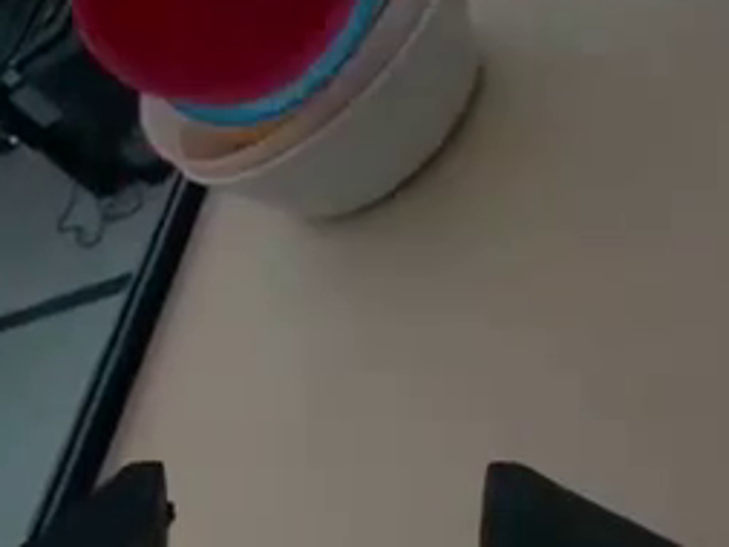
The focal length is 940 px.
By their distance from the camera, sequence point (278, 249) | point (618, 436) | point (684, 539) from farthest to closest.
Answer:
point (278, 249), point (618, 436), point (684, 539)

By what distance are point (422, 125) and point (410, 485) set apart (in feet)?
0.562

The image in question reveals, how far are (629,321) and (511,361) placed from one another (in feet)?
0.145

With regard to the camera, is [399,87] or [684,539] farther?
[399,87]

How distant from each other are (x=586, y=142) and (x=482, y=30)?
12.3 cm

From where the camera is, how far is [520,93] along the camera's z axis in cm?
43.7

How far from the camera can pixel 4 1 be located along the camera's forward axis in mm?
3434

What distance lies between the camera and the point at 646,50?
40.1cm

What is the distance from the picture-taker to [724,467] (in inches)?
10.81

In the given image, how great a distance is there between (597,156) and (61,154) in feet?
8.782

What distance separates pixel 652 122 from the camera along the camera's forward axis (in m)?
0.375

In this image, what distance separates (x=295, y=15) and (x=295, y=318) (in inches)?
6.07

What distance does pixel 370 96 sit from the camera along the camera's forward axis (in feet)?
1.338

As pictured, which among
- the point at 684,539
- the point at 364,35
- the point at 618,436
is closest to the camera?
the point at 684,539

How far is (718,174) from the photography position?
341mm

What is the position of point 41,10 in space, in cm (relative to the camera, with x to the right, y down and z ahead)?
(-93.3, -75.8, 266.2)

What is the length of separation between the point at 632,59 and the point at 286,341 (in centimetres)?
19.1

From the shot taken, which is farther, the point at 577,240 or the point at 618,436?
the point at 577,240

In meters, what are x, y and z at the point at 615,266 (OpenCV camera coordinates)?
(0.088, -0.002, 0.344)

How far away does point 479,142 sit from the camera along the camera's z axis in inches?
17.14

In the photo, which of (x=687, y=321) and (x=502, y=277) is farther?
(x=502, y=277)

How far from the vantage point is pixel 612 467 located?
29.6 centimetres

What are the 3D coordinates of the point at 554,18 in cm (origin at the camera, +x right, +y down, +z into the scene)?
(8.6, -11.7, 45.4)
